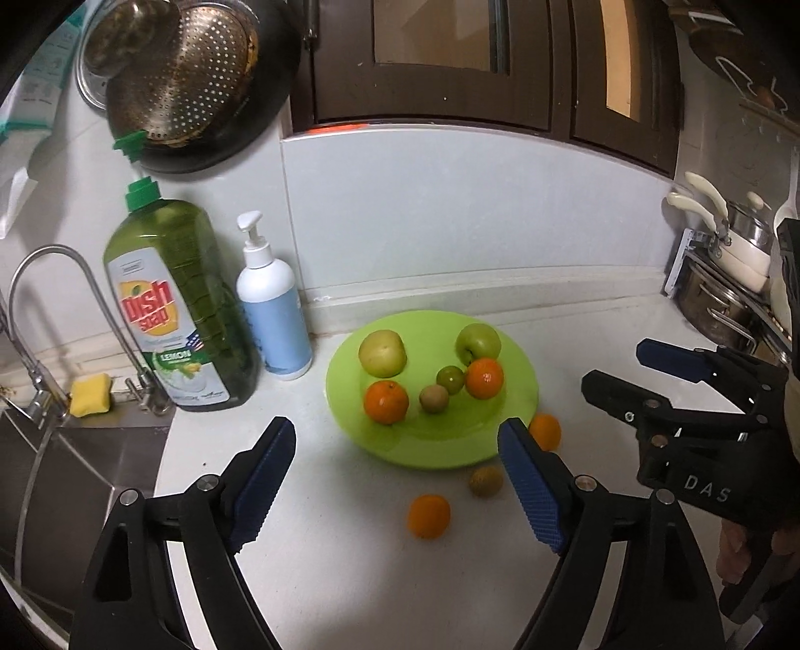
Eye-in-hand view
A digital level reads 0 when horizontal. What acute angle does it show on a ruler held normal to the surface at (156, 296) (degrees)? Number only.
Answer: 1
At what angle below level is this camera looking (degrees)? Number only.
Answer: 37
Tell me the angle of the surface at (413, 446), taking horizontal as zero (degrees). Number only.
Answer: 17
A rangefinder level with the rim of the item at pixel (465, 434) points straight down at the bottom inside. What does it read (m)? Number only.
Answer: 0.015
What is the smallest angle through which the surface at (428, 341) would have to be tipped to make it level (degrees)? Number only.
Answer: 14
